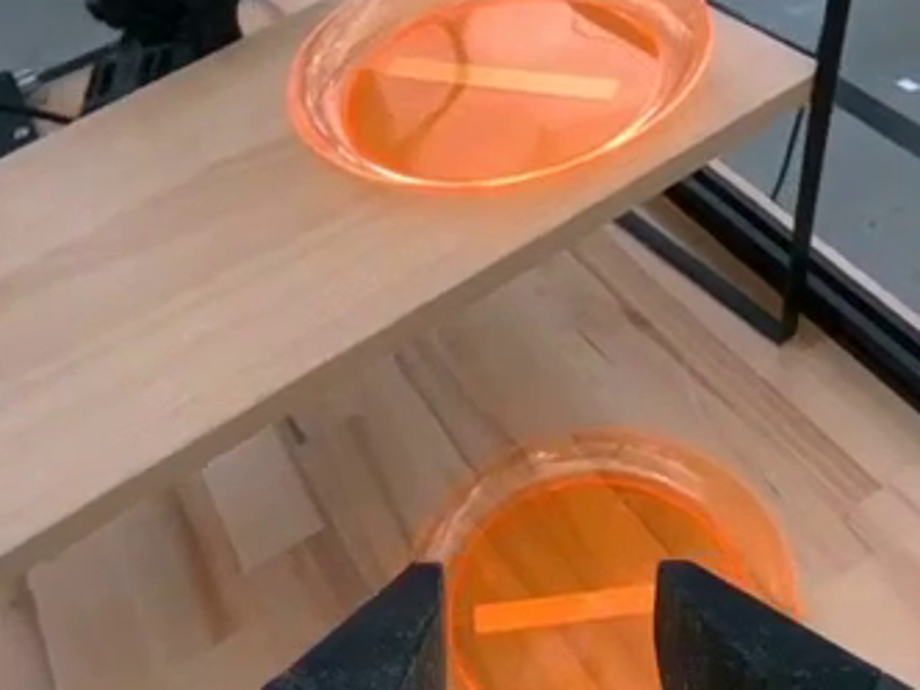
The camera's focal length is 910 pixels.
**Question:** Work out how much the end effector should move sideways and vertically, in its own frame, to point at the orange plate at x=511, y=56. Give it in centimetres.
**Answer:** It's 0.3 centimetres right and 7.2 centimetres up in the gripper's frame.

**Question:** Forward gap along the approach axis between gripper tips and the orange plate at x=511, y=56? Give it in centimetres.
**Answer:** It's 28.7 centimetres.

